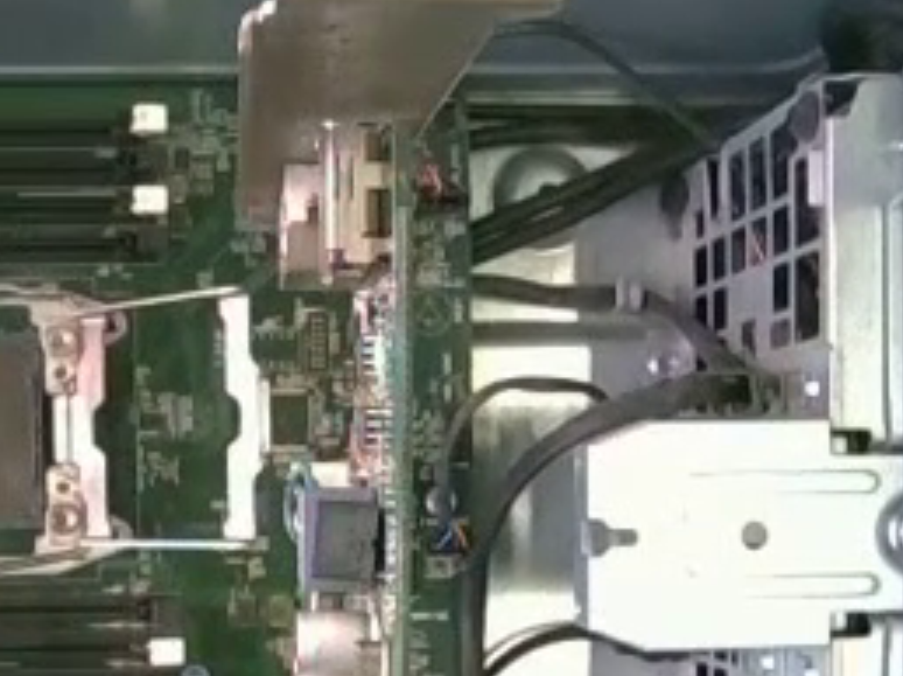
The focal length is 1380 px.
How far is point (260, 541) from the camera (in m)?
0.366
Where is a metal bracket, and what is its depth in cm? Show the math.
Pixel: (740, 530)
Opposite edges: (778, 418), (785, 646)
Size in pixels = sqrt((785 - 778)^2 + (646 - 418)^2) = 228 px
Physical size ≈ 4.8 cm
Distance = focal length * physical size / size in pixels = 1380 * 4.8 / 228 = 29.1 cm
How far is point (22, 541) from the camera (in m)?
0.364
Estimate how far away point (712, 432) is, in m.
0.291
